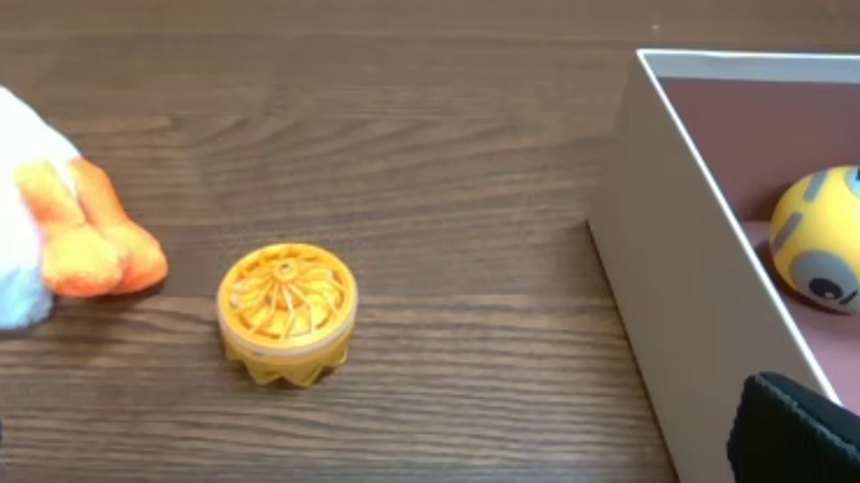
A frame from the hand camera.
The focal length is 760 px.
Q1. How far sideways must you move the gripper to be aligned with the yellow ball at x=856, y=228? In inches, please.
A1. 7.1 in right.

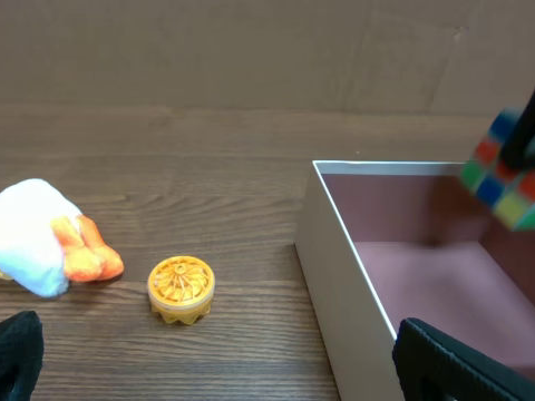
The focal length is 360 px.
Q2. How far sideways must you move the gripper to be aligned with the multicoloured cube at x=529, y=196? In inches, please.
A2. 7.5 in right.

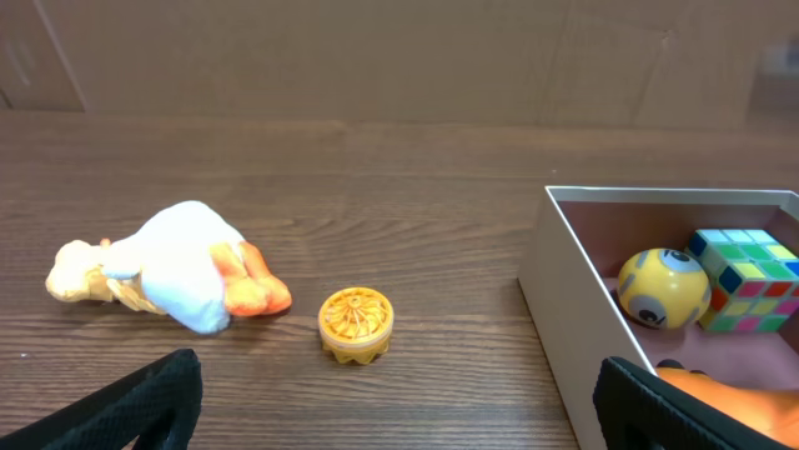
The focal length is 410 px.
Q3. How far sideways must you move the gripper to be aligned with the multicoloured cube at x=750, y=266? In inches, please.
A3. 9.7 in right.

